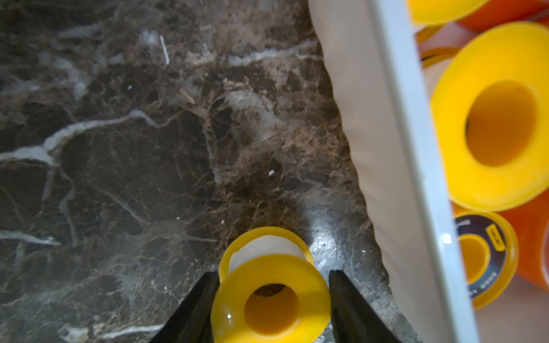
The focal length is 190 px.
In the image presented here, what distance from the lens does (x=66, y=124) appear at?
0.099 metres

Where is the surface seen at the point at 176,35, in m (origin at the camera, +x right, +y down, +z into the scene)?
(-0.048, -0.064, 0.096)

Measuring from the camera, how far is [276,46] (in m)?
0.100

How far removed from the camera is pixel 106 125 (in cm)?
10.0

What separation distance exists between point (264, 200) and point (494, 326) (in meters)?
0.152

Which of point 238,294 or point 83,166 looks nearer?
point 238,294

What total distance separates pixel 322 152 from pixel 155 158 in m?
0.092

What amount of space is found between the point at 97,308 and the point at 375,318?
151mm

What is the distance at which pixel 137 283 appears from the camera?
114mm

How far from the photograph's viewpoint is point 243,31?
0.098 meters

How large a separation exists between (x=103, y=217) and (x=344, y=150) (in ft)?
0.459

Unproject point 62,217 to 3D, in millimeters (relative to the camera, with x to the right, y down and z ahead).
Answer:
(-116, 24, 106)

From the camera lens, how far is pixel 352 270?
0.121 m

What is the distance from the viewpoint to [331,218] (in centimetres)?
11.5

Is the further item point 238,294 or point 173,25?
point 173,25

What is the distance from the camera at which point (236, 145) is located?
0.106m
